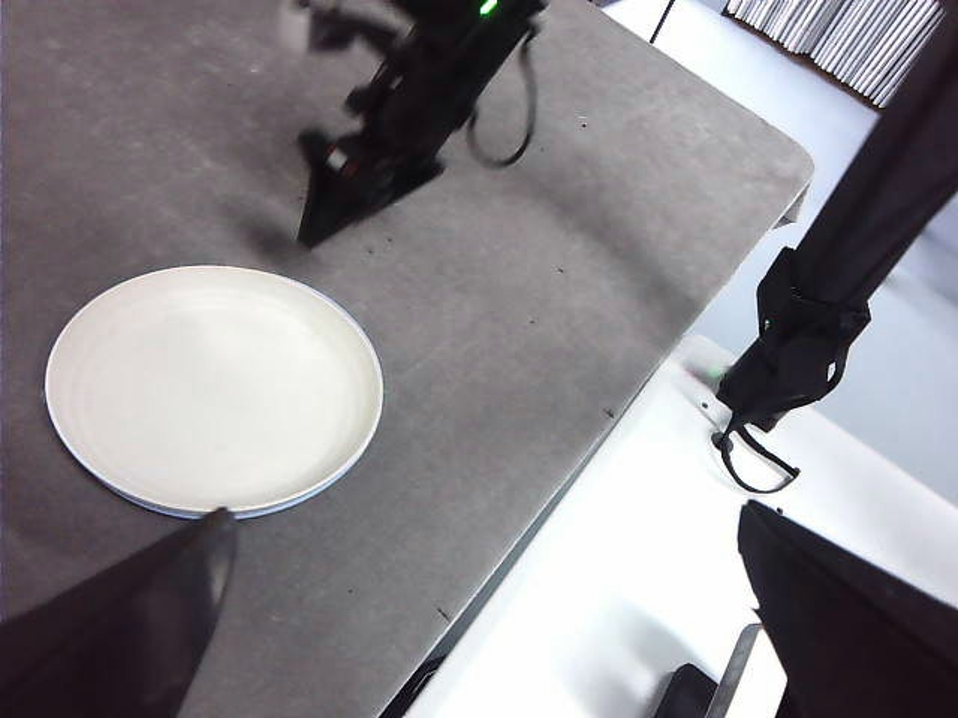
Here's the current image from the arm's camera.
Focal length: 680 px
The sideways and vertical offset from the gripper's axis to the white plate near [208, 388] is 8 inches to the left and 4 inches down.
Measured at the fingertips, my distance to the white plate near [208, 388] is 16 inches.
